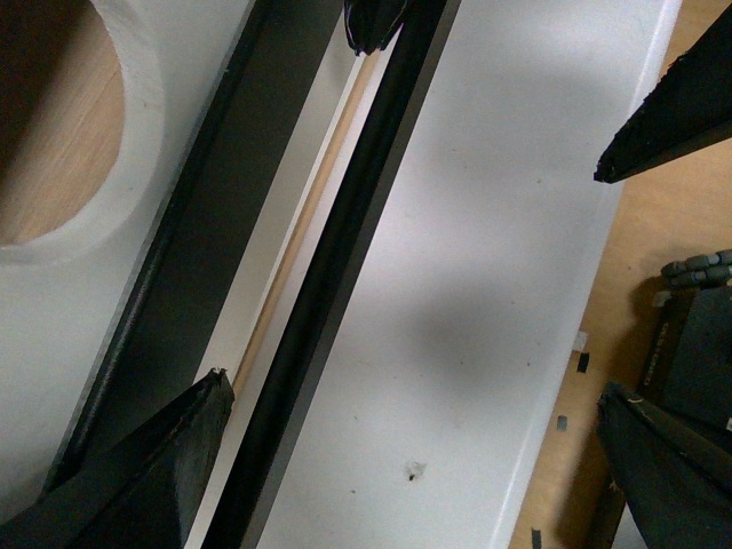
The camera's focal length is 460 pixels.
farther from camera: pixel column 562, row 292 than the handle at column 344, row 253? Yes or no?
Yes.
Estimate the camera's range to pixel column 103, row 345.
It's about 0.090 m away.
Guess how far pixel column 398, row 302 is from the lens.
Looks like 0.259 m.
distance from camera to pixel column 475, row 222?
That's 0.258 m.
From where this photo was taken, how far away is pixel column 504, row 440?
Approximately 0.237 m.
